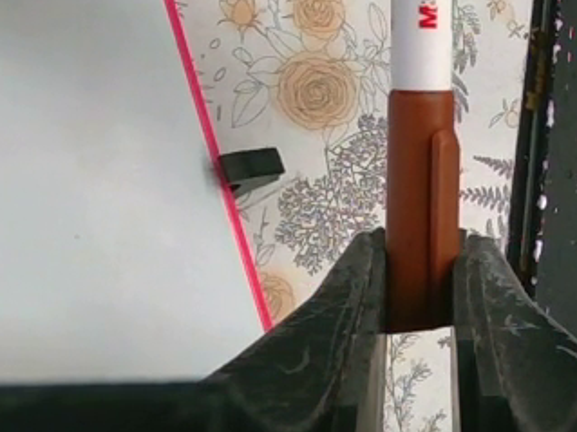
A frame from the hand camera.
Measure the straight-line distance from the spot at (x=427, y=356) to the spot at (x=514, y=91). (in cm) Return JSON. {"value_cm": 14.6}
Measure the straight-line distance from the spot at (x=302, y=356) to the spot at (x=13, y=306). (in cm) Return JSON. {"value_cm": 19.8}
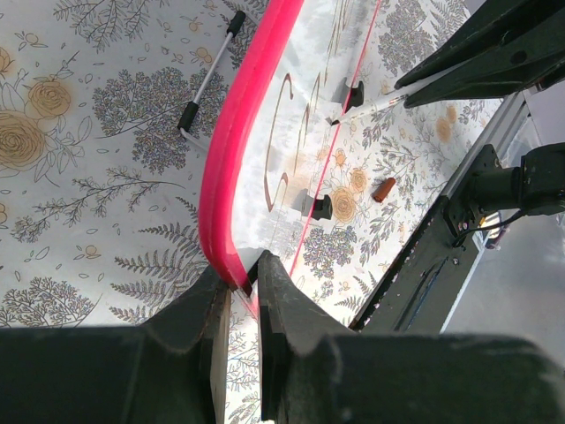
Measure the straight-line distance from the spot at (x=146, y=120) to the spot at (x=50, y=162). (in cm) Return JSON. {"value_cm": 8.3}
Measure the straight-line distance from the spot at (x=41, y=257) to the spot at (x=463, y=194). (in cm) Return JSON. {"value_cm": 56.3}
